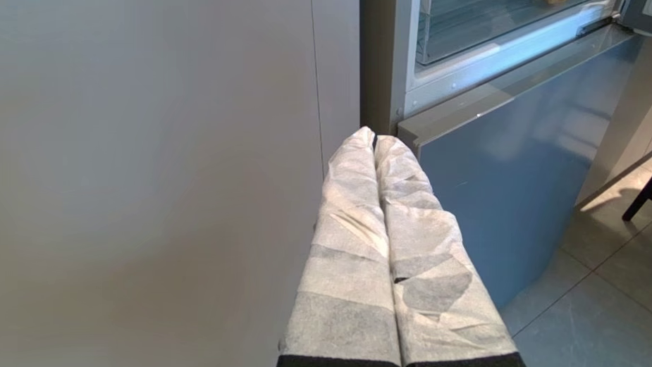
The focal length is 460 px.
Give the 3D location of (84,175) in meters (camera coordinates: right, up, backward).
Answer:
(-0.247, 0.008, -0.473)

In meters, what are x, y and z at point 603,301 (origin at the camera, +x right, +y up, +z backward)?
(0.825, -0.350, -1.358)

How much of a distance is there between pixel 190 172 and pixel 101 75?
6.16 inches

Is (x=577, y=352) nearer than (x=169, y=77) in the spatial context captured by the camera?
No

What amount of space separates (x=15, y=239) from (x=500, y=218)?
2.722 feet

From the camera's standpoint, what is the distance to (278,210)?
2.211 ft

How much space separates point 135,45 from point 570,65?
70.4 centimetres

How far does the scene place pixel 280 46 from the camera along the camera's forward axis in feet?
1.71

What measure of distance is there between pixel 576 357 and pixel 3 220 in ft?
4.40

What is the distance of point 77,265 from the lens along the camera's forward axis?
0.53 m

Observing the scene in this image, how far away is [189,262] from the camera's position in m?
0.63

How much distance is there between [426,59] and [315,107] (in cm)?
19.6

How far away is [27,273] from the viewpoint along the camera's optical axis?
0.50 metres

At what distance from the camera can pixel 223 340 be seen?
2.545ft

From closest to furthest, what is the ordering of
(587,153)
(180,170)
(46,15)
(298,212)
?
(46,15) < (180,170) < (298,212) < (587,153)

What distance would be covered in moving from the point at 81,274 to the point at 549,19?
33.18 inches

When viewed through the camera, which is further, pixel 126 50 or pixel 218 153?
pixel 218 153

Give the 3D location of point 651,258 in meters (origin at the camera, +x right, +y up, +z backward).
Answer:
(1.048, -0.241, -1.465)

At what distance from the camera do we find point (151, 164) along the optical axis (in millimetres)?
510

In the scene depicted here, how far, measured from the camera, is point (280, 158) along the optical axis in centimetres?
62.1

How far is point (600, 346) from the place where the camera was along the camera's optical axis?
1258 millimetres

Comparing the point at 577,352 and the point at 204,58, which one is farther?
the point at 577,352

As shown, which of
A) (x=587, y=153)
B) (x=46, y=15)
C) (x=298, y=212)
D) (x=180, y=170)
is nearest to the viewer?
(x=46, y=15)
